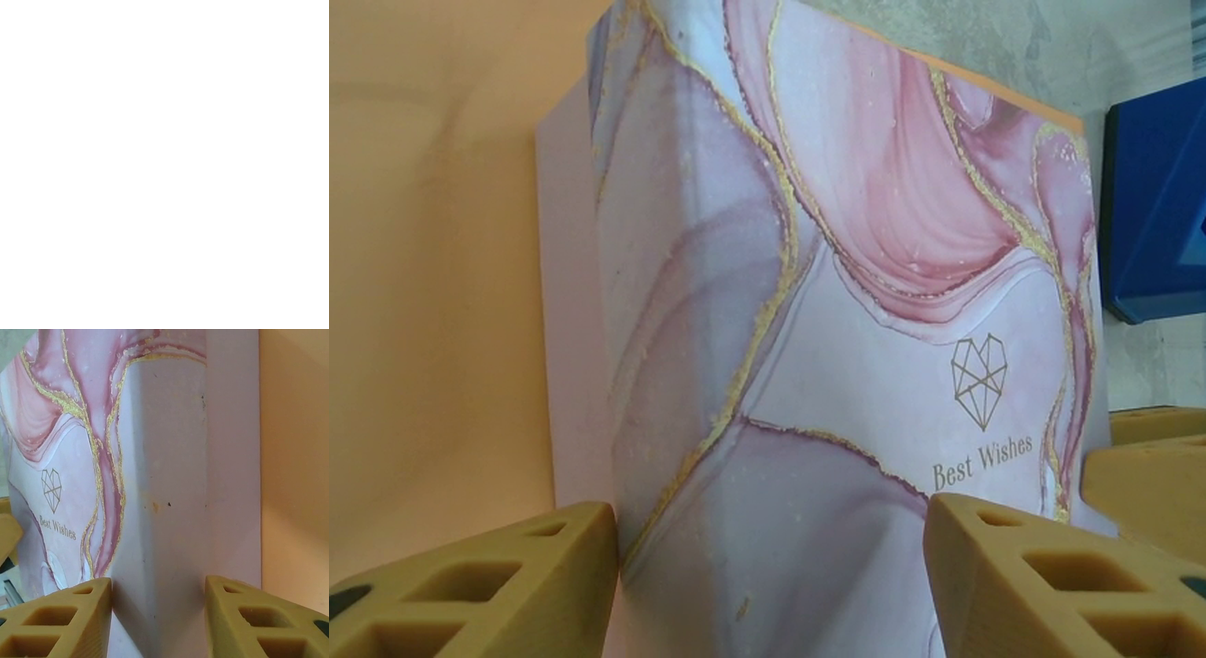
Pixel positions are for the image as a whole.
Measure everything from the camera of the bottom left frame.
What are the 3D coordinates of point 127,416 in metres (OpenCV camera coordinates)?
(-0.010, -0.021, 0.073)

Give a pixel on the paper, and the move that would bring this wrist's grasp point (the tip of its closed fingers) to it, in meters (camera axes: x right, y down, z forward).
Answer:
(73, 466), offset (-0.033, -0.044, 0.009)

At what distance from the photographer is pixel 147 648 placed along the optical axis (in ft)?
0.261

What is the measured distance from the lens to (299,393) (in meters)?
0.105

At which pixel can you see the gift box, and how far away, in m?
(159, 465), 0.073 m

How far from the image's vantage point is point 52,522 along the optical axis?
5.16 inches

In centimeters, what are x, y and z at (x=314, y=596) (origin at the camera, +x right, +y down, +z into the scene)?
(6.2, 4.2, 11.2)

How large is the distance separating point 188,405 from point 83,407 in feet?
0.120

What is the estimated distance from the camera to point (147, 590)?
76 millimetres

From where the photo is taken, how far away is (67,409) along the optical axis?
100mm

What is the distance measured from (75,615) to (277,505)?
91 millimetres

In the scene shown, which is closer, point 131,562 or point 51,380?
point 131,562

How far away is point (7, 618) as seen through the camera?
64 millimetres

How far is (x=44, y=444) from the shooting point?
0.405 feet

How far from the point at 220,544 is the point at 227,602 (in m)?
0.026

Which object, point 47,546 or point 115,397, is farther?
point 47,546

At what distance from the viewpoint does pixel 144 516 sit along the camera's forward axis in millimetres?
73

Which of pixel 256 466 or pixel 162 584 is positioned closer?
pixel 162 584

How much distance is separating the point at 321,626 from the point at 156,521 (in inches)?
1.80
